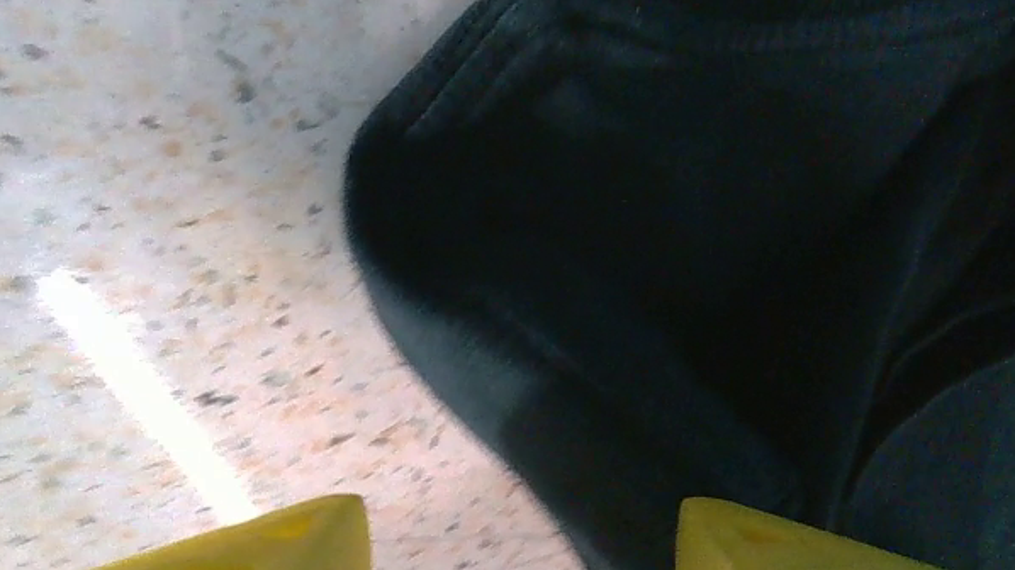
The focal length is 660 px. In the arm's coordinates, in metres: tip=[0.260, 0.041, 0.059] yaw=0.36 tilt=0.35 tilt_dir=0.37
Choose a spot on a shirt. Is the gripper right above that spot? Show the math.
Shirt: at (734, 221)
Going straight down, the gripper lands at: (455, 389)
Error right in the image ~ 0.063 m
Error up in the image ~ 0.022 m
Image right, in the arm's axes = (cos(yaw), sin(yaw)) = (cos(0.36), sin(0.36)) = (0.936, 0.352)
Image up, in the arm's axes = (-sin(yaw), cos(yaw)) = (-0.352, 0.936)
Move = error right * image right + error up * image up = 0.063 * (0.936, 0.352) + 0.022 * (-0.352, 0.936) = (0.051, 0.043) m
New position = tip + move = (0.260, 0.041) + (0.051, 0.043) = (0.311, 0.084) m
Length of the move = sqrt(0.051**2 + 0.043**2) = 0.067 m
Lined up (within 0.02 m)? 0.067 >= 0.02, so no
